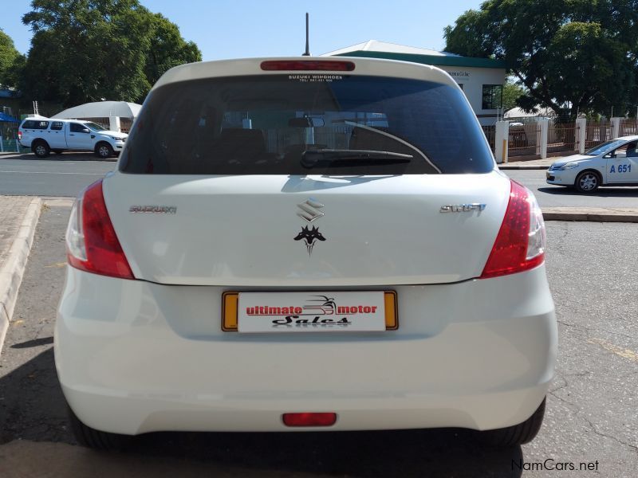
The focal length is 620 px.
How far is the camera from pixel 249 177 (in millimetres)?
2232

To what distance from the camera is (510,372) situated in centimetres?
214

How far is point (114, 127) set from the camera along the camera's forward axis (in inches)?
1300

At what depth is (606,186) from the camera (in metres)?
15.6

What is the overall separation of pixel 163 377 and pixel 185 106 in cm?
109

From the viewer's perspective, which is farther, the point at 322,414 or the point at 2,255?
the point at 2,255

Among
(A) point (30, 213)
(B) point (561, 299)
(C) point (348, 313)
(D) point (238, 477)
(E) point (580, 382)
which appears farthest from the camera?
(A) point (30, 213)

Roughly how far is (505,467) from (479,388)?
659 mm

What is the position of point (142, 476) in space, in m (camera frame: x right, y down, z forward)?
(-0.71, 0.95, 2.48)

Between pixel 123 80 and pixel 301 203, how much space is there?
4390 centimetres

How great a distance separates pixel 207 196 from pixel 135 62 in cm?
4353

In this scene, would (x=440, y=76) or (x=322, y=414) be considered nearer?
(x=322, y=414)

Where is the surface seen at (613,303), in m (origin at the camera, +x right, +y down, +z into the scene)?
(2.39, 0.53, 5.02)

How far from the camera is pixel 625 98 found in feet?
121

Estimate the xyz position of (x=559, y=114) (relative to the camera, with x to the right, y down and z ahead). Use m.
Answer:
(15.16, -7.87, 39.09)

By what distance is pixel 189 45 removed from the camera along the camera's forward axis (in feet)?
188

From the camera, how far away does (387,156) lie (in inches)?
91.6

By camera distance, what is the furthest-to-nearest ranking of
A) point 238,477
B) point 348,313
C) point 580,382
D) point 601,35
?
point 601,35 → point 580,382 → point 238,477 → point 348,313

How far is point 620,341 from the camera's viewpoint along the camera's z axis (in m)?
4.11

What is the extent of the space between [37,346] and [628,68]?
39.6 metres

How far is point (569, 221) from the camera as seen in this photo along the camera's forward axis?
945cm

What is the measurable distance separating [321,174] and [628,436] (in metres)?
1.87

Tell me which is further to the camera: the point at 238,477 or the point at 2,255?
the point at 2,255
